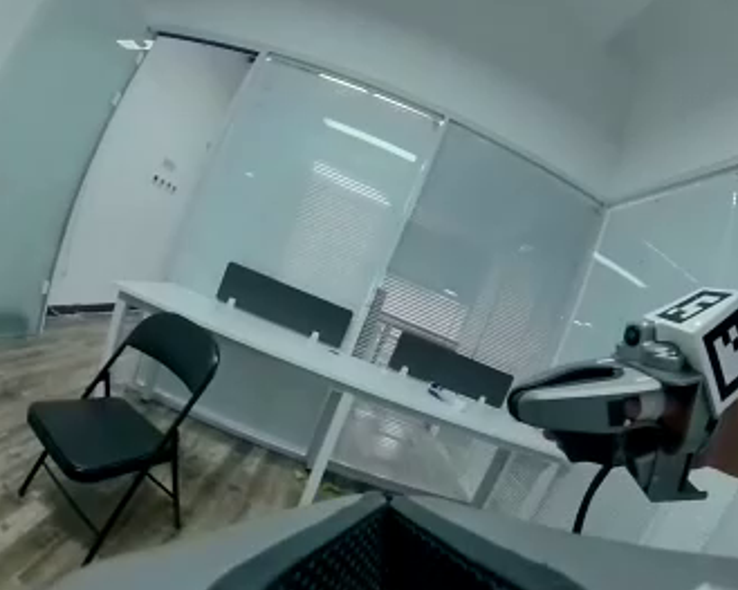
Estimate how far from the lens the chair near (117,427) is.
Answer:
0.93 meters
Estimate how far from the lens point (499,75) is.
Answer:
2.05 meters
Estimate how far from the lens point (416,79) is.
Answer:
2.03 meters
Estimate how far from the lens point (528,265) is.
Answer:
2.05 meters
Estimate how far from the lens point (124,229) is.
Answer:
2.91 meters
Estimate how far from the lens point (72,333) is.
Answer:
2.21 meters
